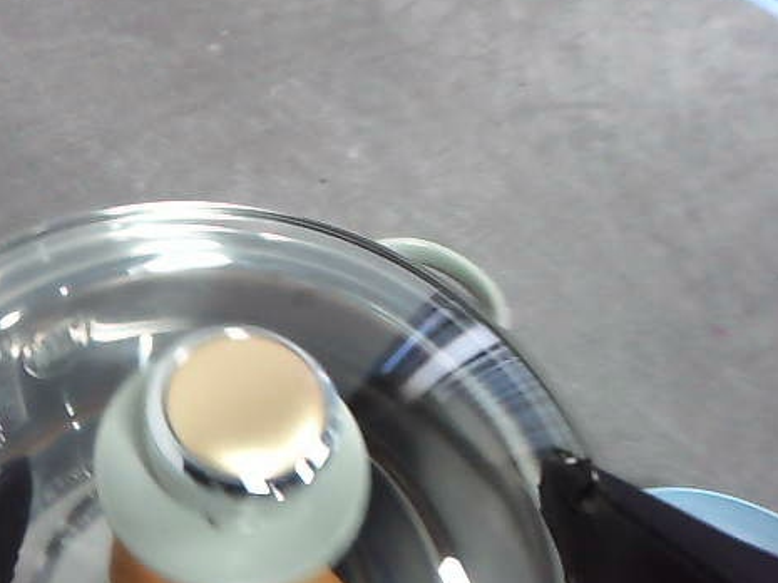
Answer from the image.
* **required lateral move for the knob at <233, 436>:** left
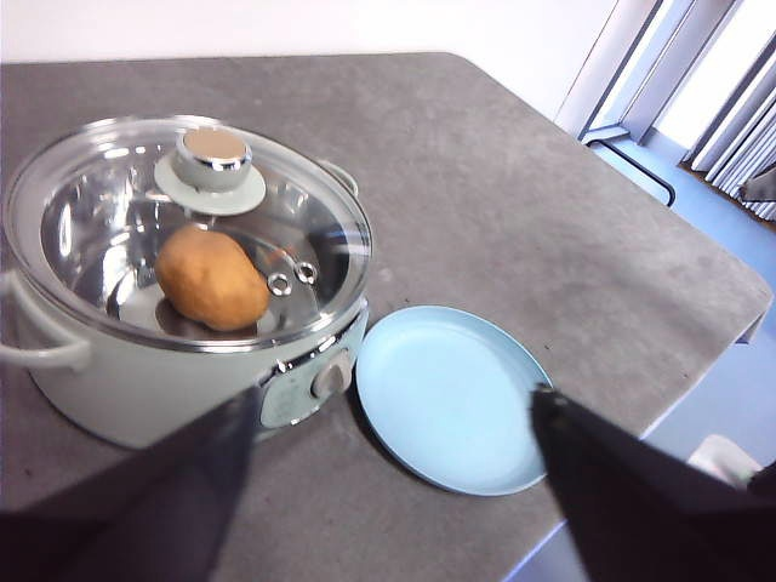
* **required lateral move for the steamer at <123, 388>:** left
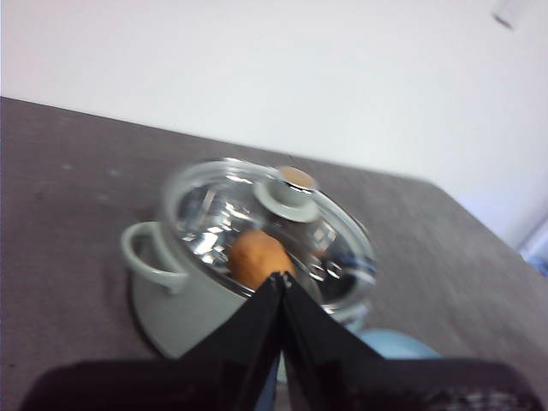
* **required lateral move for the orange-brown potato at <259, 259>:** left
